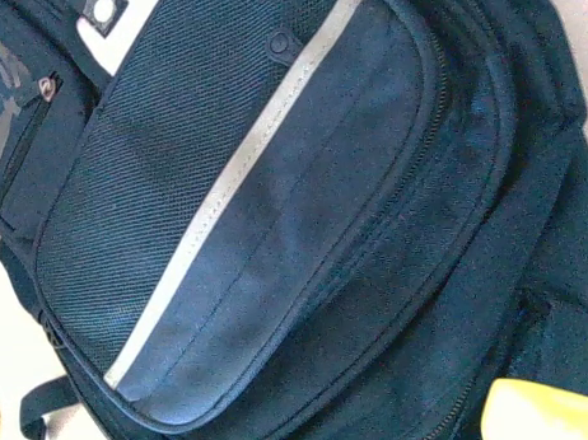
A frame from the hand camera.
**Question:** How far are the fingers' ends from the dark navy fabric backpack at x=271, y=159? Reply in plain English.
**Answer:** The straight-line distance between the gripper tips and the dark navy fabric backpack is 13.0 cm.

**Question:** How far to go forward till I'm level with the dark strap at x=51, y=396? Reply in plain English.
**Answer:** In the pointing direction, the distance still to close between the jaws and the dark strap at x=51, y=396 is 20.2 cm.

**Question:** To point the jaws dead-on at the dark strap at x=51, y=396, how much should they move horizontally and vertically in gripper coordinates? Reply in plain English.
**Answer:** The in-plane displacement from the gripper axis to the dark strap at x=51, y=396 amounts to 13.8 cm to the left and 20.7 cm down.

